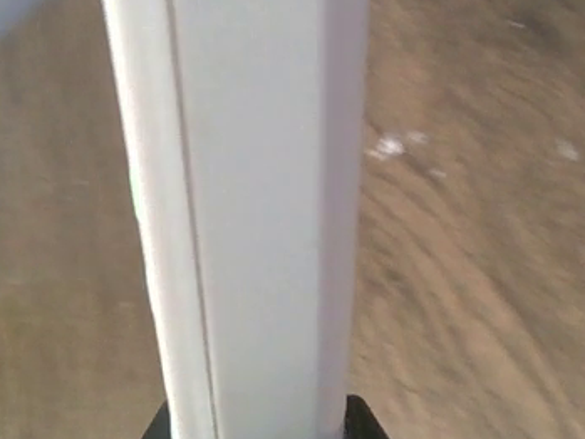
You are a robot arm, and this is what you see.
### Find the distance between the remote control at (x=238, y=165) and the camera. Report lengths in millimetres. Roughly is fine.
approximately 48 millimeters

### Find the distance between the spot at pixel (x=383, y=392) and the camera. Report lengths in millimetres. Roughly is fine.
approximately 289 millimeters

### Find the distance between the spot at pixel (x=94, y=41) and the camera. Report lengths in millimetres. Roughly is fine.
approximately 518 millimeters

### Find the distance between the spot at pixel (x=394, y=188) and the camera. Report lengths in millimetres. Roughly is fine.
approximately 328 millimeters

